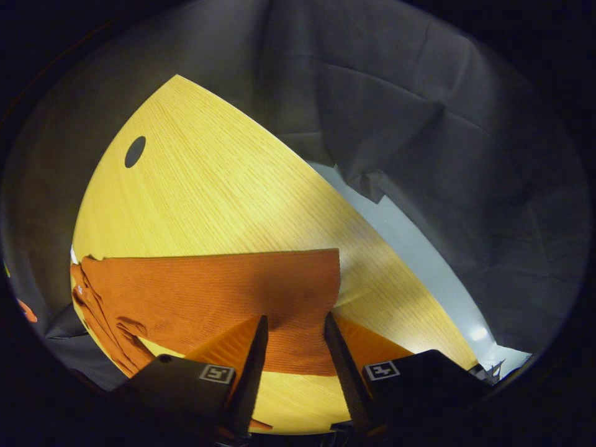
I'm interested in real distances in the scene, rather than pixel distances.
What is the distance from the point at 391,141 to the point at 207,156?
1.396 feet

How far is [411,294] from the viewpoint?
12.5 centimetres

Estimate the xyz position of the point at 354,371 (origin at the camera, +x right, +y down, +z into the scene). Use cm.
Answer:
(2.6, 7.6, 6.4)

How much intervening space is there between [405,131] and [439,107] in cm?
12.7

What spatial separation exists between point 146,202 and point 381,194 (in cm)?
63.3

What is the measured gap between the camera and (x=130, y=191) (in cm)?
20.0

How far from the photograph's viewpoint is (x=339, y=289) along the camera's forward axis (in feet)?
0.451

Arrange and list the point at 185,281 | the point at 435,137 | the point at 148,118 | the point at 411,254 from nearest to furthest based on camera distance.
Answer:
the point at 185,281 < the point at 148,118 < the point at 435,137 < the point at 411,254

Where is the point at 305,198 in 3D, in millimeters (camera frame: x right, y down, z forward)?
(6, -20, 146)

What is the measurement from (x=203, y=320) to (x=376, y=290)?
162mm

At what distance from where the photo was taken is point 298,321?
5.56 inches

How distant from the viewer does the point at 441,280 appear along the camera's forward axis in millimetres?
594

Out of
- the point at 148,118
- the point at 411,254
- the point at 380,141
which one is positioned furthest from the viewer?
the point at 411,254

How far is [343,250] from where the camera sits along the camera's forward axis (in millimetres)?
139

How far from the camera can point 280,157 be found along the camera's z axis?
15.3cm

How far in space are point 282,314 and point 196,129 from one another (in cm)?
22.6

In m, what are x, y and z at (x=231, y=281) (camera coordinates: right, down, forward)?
(-0.056, 0.055, 0.156)

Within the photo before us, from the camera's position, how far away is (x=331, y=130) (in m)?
0.496

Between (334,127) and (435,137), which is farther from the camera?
(334,127)

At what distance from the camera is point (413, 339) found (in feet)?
0.394

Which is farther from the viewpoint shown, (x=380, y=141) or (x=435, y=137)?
(x=380, y=141)

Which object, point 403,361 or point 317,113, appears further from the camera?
point 317,113
